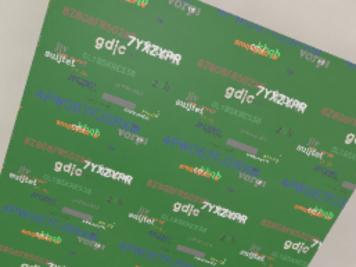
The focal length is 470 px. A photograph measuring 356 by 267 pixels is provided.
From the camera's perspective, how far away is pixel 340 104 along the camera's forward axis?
8.06 inches

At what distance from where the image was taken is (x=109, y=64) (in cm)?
19.2

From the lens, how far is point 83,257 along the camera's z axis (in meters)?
0.219

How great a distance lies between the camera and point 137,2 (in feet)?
0.608

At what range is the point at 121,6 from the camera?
185mm

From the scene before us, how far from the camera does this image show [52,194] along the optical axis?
8.17 inches

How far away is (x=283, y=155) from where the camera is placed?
21.0cm
